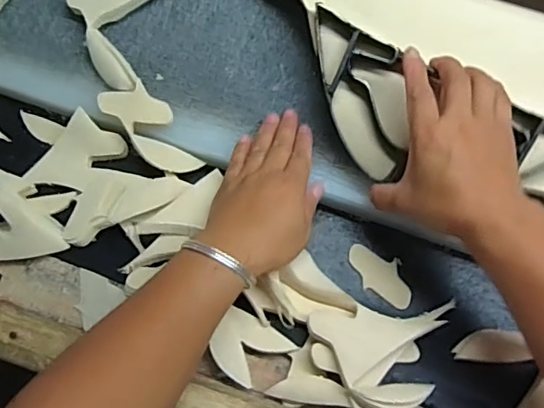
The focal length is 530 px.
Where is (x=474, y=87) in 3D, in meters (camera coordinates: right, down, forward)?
(0.159, -0.092, 0.418)

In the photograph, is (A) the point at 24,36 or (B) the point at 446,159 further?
(A) the point at 24,36

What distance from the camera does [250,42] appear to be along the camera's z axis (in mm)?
538

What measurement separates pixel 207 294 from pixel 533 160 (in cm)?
29.5

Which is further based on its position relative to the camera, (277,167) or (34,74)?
(34,74)

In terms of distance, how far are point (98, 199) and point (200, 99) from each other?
13.9 cm

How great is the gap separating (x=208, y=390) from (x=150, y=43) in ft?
1.128

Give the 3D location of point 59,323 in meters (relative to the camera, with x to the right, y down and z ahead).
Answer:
(-0.190, 0.106, 0.468)

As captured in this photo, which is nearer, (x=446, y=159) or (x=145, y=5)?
(x=446, y=159)

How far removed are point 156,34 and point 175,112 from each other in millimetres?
94

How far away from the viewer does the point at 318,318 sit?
44.8 centimetres

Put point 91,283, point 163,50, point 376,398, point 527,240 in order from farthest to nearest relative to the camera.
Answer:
point 163,50 > point 91,283 > point 376,398 > point 527,240

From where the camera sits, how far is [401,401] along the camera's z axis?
0.428 meters

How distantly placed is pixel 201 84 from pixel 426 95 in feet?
0.736

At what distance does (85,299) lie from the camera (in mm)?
472

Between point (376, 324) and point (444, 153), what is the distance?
0.503ft

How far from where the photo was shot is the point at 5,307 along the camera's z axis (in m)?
0.456

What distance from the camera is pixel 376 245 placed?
513 mm

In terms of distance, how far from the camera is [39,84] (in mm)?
518

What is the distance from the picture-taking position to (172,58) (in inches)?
21.02

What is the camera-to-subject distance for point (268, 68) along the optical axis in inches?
20.84

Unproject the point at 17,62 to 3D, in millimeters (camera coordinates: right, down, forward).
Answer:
(-259, -145, 528)

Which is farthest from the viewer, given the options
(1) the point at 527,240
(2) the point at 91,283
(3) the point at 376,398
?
(2) the point at 91,283
